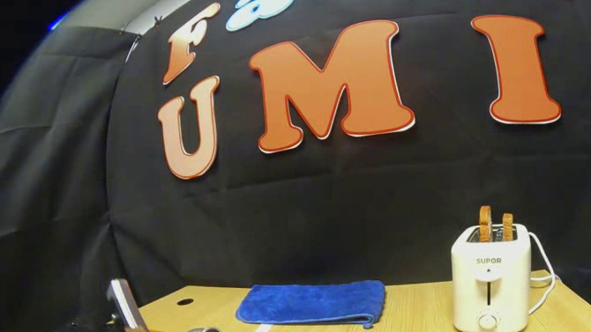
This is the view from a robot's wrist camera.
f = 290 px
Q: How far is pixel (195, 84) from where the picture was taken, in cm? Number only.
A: 82.1
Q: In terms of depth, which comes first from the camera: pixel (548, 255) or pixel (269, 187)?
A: pixel (548, 255)
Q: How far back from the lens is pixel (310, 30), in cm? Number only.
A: 63.2
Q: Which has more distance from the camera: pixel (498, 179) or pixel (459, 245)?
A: pixel (498, 179)
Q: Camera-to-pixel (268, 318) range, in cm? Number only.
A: 49.5
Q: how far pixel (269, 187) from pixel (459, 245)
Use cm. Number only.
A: 46.3
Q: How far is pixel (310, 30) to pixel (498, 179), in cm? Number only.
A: 58.3
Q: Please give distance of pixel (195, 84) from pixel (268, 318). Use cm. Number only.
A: 76.4
